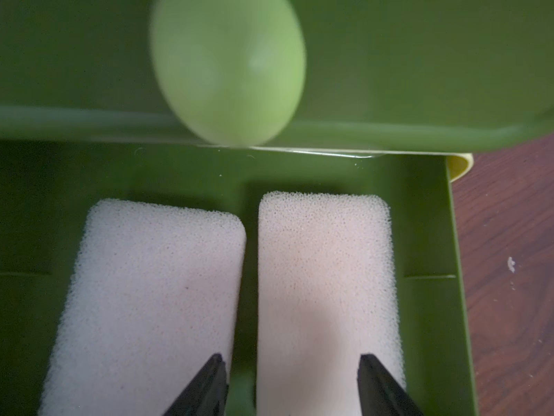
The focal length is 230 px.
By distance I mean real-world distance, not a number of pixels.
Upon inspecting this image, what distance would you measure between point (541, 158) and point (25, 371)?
35.2 cm

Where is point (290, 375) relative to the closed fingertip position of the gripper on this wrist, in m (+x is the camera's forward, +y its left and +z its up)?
(0.010, -0.001, -0.014)

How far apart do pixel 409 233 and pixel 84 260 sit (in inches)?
6.40

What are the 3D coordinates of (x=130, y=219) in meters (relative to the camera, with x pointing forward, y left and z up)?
(0.112, 0.067, -0.006)

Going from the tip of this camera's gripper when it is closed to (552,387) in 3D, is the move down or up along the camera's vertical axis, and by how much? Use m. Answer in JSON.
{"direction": "down", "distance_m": 0.055}

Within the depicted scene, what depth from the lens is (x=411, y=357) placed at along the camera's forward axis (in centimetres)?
11.6

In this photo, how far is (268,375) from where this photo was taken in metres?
0.101

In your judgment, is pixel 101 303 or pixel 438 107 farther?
pixel 101 303

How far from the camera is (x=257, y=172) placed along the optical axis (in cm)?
14.3

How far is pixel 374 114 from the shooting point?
0.198 ft

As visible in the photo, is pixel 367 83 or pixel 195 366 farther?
pixel 195 366

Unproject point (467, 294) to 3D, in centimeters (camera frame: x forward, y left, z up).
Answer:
(14.9, -13.2, -5.6)

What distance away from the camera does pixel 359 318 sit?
4.30 inches

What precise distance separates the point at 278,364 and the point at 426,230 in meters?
0.097

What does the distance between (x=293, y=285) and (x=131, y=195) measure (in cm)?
9.9

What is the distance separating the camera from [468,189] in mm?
169

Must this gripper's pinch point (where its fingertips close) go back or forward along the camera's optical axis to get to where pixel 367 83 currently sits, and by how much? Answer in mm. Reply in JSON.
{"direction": "back", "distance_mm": 38}

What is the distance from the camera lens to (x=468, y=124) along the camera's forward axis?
0.206 ft

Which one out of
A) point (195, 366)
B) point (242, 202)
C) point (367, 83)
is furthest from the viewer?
point (242, 202)

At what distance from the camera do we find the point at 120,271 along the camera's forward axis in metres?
0.105

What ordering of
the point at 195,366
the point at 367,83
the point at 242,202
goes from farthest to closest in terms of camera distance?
the point at 242,202
the point at 195,366
the point at 367,83

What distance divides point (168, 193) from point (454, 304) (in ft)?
0.504

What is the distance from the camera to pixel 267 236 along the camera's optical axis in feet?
0.383

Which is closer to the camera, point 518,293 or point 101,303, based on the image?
point 101,303

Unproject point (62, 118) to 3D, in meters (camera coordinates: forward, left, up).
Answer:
(0.062, 0.053, 0.021)

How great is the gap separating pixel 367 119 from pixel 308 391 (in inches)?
4.20

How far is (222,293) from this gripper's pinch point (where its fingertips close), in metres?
0.039
